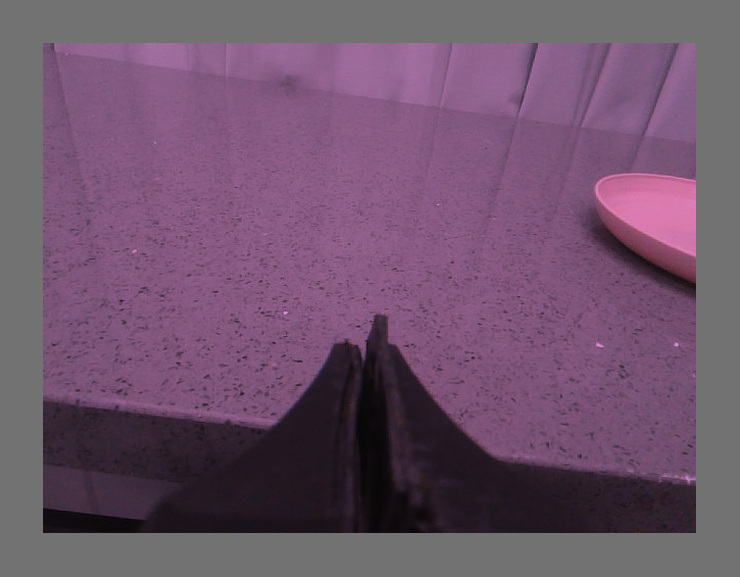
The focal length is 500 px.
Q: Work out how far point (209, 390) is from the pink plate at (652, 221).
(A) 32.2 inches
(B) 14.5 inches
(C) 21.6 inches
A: (B) 14.5 inches
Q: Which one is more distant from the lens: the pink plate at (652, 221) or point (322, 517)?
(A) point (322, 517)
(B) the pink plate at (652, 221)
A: (B) the pink plate at (652, 221)
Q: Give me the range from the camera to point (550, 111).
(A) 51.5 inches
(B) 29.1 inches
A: (B) 29.1 inches
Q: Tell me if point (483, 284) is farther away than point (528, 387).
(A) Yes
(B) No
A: (A) Yes
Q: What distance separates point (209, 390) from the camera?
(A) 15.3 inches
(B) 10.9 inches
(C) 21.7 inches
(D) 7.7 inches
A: (D) 7.7 inches
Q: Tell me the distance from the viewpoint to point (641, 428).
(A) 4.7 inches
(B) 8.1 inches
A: (B) 8.1 inches
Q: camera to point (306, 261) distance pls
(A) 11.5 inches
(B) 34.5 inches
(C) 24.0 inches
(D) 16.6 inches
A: (A) 11.5 inches
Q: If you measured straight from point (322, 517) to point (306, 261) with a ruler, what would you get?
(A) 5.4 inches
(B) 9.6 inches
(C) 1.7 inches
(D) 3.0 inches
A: (B) 9.6 inches
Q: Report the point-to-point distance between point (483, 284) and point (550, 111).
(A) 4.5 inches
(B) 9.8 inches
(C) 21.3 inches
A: (C) 21.3 inches
